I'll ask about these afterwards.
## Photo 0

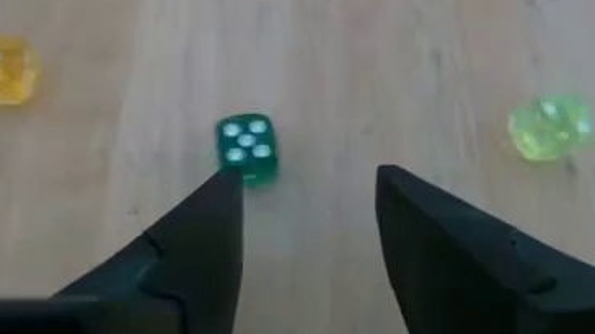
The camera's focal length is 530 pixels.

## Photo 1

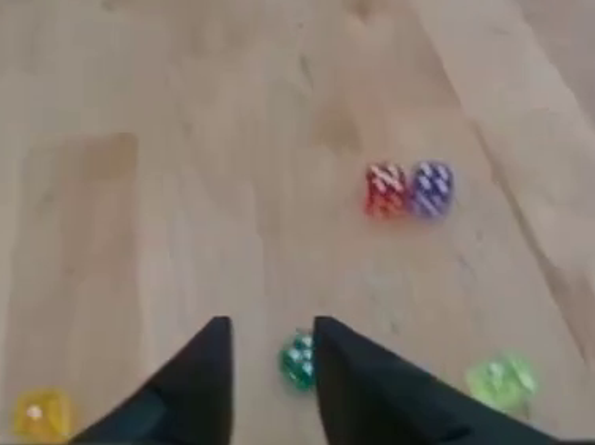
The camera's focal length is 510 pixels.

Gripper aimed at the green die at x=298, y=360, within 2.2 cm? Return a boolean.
False
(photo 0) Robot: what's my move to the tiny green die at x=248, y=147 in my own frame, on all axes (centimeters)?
1.3 cm left, 0.3 cm up and 1.1 cm forward from the fingertips.
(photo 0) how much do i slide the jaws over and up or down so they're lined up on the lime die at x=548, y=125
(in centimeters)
Approximately 5.9 cm right and 0.5 cm up.
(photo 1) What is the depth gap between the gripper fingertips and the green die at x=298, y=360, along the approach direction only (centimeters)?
It's 4.4 cm.
